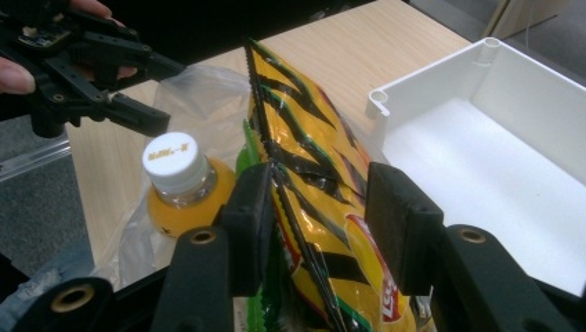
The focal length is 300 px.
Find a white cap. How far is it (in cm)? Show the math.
Pixel: (176, 163)
Edge pixels: (162, 136), (188, 188)
Size in the image = √((188 − 162)² + (188 − 136)²) = 58 px
Physical size ≈ 3.1 cm
Distance from the camera = focal length × physical size / size in the image = 300 × 3.1 / 58 = 16.0 cm
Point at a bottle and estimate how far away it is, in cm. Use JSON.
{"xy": [192, 177], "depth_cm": 16.0}
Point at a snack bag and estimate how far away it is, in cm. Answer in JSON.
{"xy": [350, 299], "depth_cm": 9.9}
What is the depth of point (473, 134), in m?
0.370
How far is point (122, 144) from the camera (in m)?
0.380
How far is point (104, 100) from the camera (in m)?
0.209
